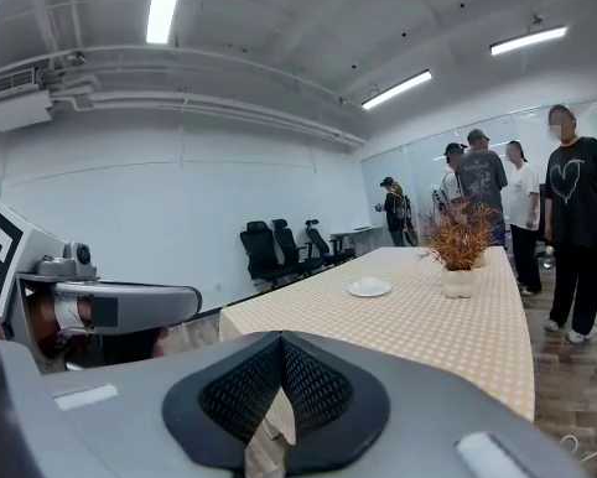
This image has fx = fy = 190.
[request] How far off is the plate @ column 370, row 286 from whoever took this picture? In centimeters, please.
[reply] Around 65.7 cm.
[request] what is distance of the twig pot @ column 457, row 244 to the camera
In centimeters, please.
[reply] Somewhere near 39.6 cm.
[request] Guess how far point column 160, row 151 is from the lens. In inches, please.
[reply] About 75.9 in from the camera.
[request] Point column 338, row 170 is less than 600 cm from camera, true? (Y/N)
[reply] Y
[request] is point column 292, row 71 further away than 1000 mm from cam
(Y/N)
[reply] Y
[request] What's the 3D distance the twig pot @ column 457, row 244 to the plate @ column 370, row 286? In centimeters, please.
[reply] Around 33.3 cm.
